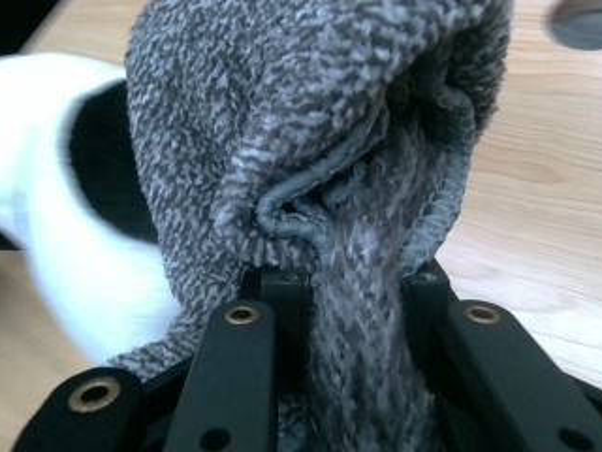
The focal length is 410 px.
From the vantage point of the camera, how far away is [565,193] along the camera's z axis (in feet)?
0.642

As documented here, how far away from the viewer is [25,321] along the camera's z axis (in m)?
0.299

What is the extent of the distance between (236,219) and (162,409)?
0.035 m

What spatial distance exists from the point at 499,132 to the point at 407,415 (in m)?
0.194

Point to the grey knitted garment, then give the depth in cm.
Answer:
(320, 142), 7.2 cm

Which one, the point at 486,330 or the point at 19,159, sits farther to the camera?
the point at 19,159

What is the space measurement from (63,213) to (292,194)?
121 millimetres

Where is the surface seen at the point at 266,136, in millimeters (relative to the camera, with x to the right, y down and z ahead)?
(-6, -16, 72)

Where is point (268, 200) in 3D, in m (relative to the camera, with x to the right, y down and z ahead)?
(-0.006, -0.005, 0.078)

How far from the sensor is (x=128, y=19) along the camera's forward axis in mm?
421

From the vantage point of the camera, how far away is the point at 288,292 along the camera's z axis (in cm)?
7.8

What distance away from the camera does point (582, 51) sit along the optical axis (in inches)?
8.73

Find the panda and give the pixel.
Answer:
(47, 206)

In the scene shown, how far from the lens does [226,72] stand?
85 mm

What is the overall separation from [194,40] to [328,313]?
6.5 cm

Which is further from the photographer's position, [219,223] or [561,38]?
[561,38]

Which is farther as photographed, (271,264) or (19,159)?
(19,159)

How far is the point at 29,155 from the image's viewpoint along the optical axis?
0.569ft

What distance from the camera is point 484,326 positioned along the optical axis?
0.229 feet
